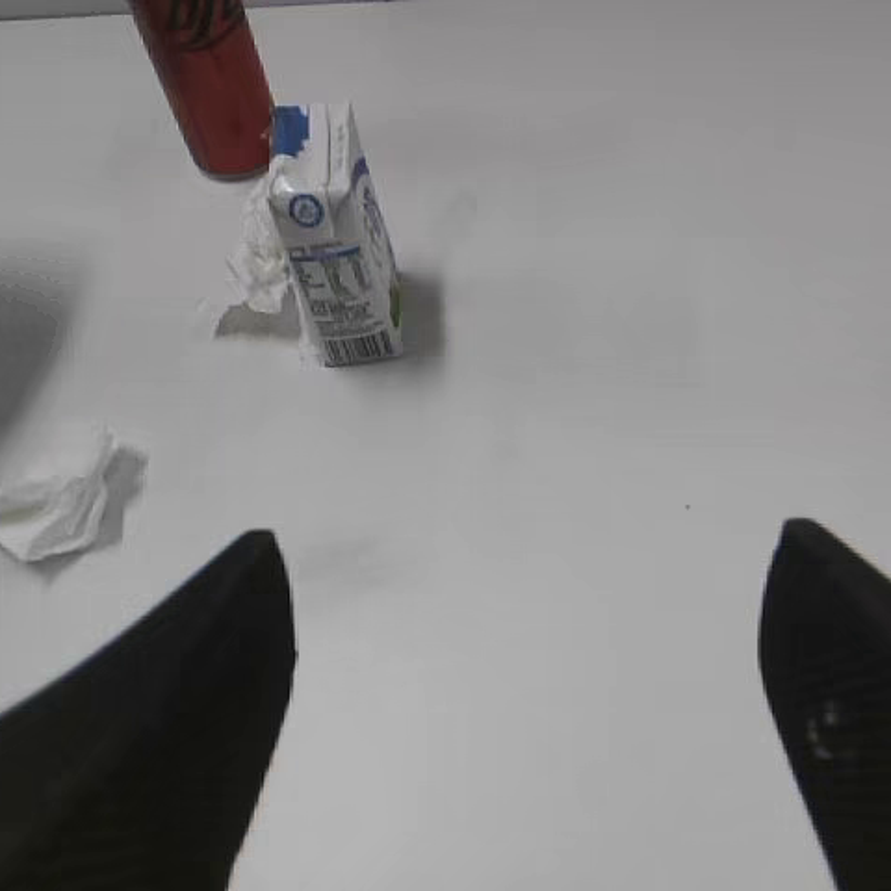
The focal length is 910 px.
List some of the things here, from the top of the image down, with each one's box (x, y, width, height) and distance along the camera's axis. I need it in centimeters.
- red soda can: [130, 0, 143, 178]; 47.7 cm
- white milk carton: [269, 104, 134, 262]; 37.4 cm
- crumpled white tissue: [226, 156, 65, 158]; 45.3 cm

